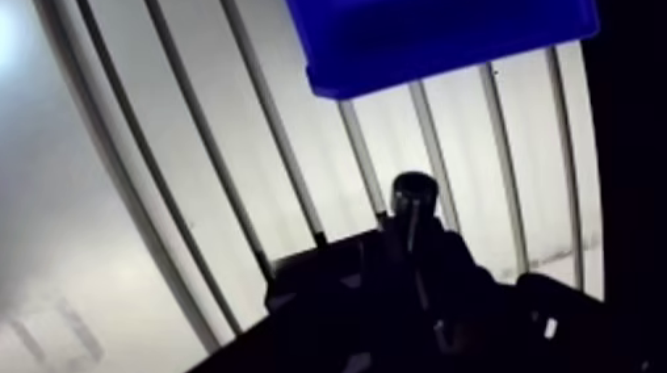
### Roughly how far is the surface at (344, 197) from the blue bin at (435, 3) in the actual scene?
15.2cm

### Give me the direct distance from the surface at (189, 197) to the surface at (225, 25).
13.3cm

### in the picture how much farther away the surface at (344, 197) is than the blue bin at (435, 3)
6.4cm

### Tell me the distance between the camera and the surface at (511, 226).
38.2cm

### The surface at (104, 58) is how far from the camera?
33.0cm

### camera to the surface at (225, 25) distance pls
31.8cm

